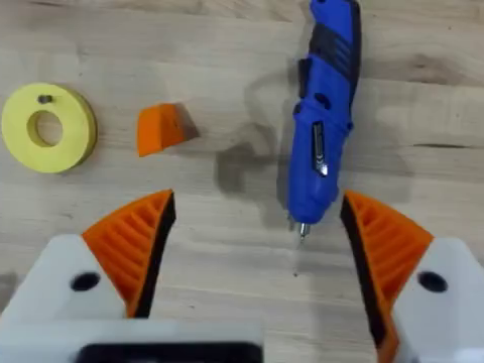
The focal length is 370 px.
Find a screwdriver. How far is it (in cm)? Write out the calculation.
Location: (322, 121)
Endpoints: (292, 115), (351, 121)
Apparent size = sqrt((351 - 292)^2 + (121 - 115)^2) = 59 px
True size: about 5.4 cm
Distance = focal length * true size / apparent size = 370 * 5.4 / 59 = 33.9 cm
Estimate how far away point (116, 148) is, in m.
0.38
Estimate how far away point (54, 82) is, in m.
0.37
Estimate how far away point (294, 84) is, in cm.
36.2
